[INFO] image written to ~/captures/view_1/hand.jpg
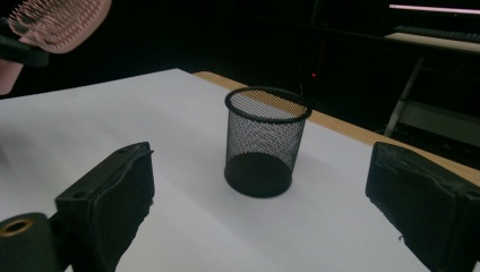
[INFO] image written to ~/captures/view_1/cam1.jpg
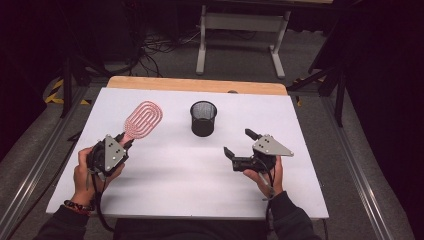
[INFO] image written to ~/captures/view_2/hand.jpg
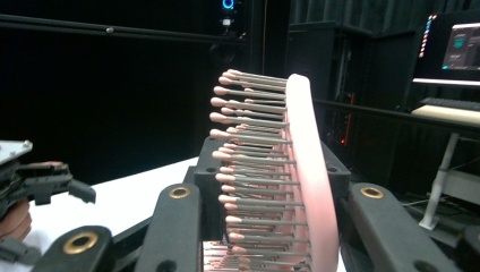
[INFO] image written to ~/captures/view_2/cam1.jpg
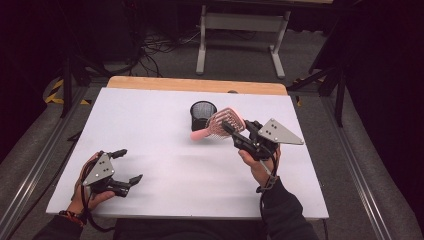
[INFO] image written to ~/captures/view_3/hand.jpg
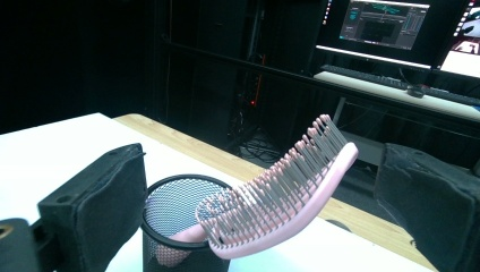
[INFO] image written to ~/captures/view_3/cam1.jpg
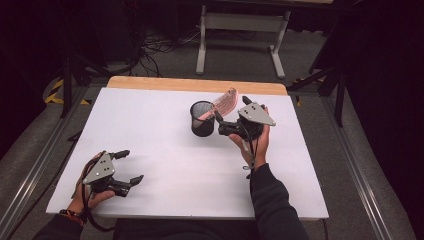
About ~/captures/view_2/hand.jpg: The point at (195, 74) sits 54.0 inches from the camera.
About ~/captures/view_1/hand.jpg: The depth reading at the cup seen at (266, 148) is 9.5 inches.
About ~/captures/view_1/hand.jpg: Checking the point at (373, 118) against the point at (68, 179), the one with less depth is the point at (68, 179).
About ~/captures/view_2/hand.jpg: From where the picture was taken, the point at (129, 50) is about 44.5 inches away.
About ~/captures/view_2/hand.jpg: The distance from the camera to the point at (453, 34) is 47.2 inches.
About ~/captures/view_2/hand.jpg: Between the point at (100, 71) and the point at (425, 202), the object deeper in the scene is the point at (425, 202).
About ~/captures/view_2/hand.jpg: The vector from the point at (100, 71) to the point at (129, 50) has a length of 6.5 inches.
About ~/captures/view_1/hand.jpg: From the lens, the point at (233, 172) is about 10.9 inches away.
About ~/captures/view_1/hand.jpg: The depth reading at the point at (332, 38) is 41.0 inches.
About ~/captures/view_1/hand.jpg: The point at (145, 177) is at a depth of 3.3 inches.
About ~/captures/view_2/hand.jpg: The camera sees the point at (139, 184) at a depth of 20.8 inches.
